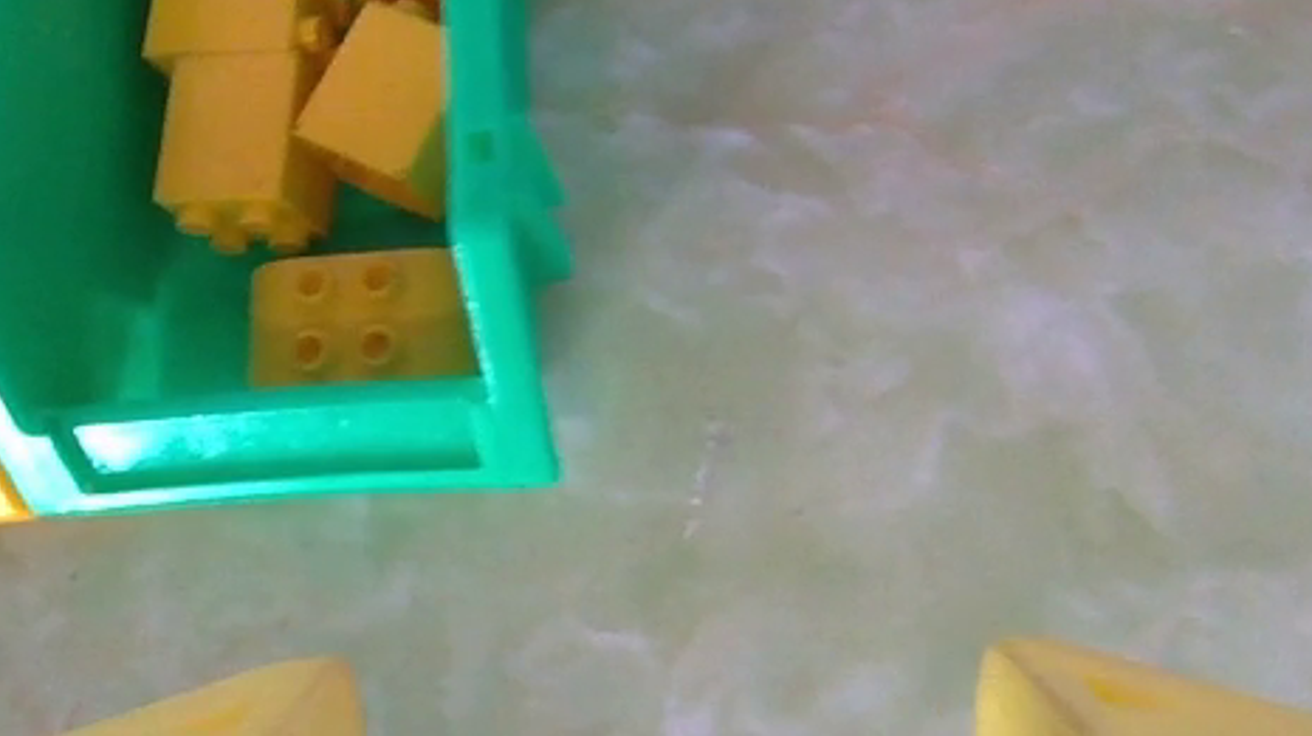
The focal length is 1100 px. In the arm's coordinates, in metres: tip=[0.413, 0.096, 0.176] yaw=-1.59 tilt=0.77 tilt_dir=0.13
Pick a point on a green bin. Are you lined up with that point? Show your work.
Green bin: pixel (497, 156)
Going straight down, the gripper lands at: (774, 663)
Gap right in the picture ≈ -0.042 m
Gap up in the picture ≈ 0.090 m
Picture right, in the arm's axes = (cos(yaw), sin(yaw)) = (cos(-1.59), sin(-1.59)) = (-0.019, -1.000)
Picture up, in the arm's axes = (-sin(yaw), cos(yaw)) = (1.000, -0.019)
Move = gap right × picture right + gap up × picture up = -0.042 × (-0.019, -1.000) + 0.090 × (1.000, -0.019) = (0.091, 0.040) m
Target = tip + move = (0.413, 0.096) + (0.091, 0.040) = (0.504, 0.136) m
Distance to move = √(0.091² + 0.040²) = 0.099 m
Lined up (within 0.02 m)? 0.099 ≥ 0.02, so no
